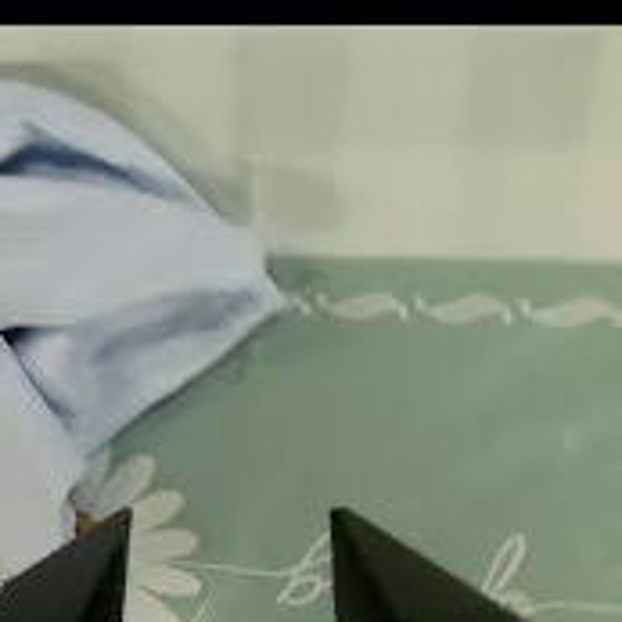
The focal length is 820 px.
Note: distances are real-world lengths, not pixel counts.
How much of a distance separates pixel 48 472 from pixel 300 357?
12.3 cm

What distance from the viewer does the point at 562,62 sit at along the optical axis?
0.945ft

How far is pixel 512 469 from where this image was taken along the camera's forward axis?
311 mm

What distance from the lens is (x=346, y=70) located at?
0.301 metres

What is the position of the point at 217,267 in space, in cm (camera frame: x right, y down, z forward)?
(-3.6, -1.7, 32.2)

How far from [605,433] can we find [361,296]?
9.9 cm

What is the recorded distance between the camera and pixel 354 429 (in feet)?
1.056

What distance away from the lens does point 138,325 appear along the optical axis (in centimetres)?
33.2

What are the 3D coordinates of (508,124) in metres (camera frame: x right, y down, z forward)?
(0.066, -0.063, 0.294)

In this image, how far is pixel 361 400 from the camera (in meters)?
0.319

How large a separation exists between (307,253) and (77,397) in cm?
11.6

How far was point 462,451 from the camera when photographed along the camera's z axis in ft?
1.031

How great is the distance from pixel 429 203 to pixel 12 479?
20.9 cm

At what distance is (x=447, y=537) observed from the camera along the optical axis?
0.321 metres

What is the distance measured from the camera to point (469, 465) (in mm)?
315

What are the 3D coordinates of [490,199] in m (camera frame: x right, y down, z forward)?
(0.062, -0.038, 0.299)

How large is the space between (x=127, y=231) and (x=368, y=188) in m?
0.096

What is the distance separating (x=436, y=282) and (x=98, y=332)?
137mm
